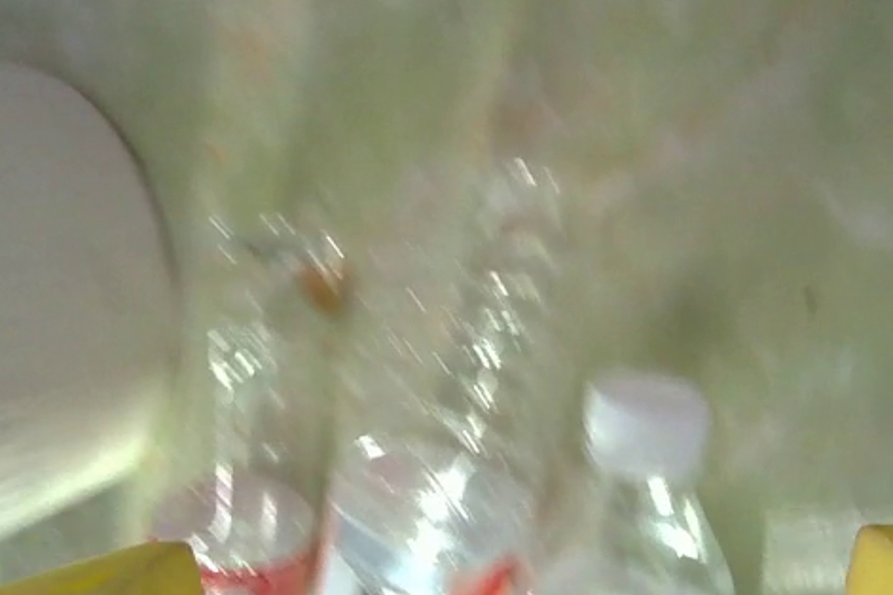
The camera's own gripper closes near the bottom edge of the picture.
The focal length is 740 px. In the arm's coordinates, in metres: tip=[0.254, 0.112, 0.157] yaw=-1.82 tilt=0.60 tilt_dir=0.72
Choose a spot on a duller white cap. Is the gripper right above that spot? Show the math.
Duller white cap: pixel (645, 417)
Where the gripper would land: (760, 354)
Gap right in the picture ~ -0.021 m
Gap up in the picture ~ -0.011 m
Picture right, in the arm's axes = (cos(yaw), sin(yaw)) = (cos(-1.82), sin(-1.82)) = (-0.247, -0.969)
Picture up, in the arm's axes = (-sin(yaw), cos(yaw)) = (0.969, -0.247)
Move = gap right * picture right + gap up * picture up = -0.021 * (-0.247, -0.969) + (-0.011) * (0.969, -0.247) = (-0.005, 0.023) m
Target = tip + move = (0.254, 0.112) + (-0.005, 0.023) = (0.249, 0.135) m
Distance to move = sqrt((-0.005)**2 + 0.023**2) = 0.024 m
Lined up (within 0.02 m)? 0.024 >= 0.02, so no
